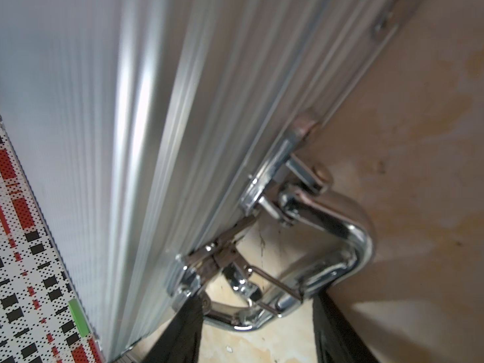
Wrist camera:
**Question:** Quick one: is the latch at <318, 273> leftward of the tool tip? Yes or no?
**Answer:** No.

